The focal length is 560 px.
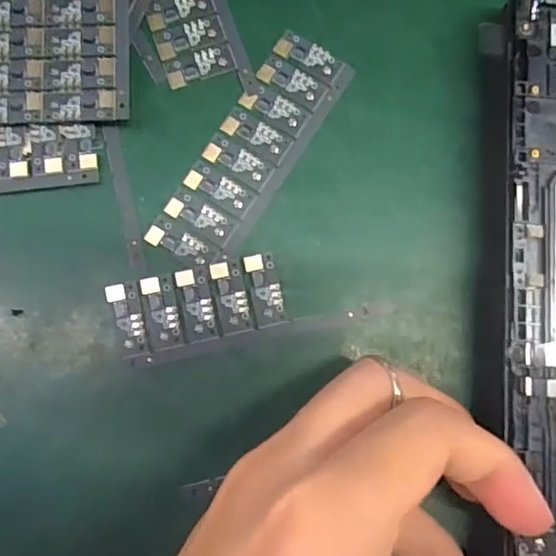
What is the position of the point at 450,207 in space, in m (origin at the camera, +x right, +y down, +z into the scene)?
(0.064, -0.026, 0.210)

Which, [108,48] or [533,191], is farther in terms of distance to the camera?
[108,48]

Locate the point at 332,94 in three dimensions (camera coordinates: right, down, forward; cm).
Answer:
(2.1, -6.9, 21.2)

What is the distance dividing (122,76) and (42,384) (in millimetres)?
113

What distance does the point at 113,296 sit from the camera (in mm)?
198

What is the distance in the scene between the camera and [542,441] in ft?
0.553

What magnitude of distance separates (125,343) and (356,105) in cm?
12.3

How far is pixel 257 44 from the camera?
0.216 metres

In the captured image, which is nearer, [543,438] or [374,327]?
[543,438]

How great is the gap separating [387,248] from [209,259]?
0.065 m

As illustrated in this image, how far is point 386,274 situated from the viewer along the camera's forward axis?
204mm

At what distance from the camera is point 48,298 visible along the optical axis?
0.649 feet

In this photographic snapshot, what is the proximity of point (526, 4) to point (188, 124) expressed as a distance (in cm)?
12.3

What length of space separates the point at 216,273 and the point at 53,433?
7.8 centimetres

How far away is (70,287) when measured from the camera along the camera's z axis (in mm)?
198

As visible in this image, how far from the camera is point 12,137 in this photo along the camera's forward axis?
203 millimetres

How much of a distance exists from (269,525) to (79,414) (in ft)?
0.319

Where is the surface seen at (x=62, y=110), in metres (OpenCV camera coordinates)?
(-0.077, -0.060, 0.200)

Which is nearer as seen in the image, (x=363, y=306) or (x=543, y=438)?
(x=543, y=438)

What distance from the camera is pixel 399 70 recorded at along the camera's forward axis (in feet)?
0.719

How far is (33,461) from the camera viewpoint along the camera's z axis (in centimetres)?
19.1
